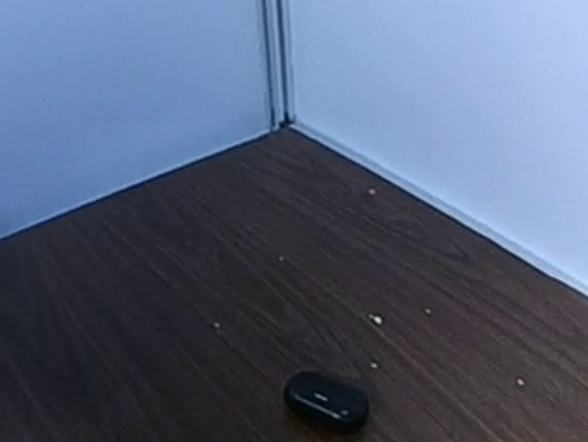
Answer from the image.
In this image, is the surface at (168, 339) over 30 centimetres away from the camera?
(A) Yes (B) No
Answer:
A
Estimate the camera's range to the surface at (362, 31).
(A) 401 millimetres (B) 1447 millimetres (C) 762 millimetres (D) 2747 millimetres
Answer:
C
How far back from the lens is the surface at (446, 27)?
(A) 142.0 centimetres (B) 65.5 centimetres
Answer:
B
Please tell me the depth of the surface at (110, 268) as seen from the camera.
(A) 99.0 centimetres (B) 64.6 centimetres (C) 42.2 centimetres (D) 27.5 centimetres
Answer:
B
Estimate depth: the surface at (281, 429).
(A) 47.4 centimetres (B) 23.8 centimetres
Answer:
A
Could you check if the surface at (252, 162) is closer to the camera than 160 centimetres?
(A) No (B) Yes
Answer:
B
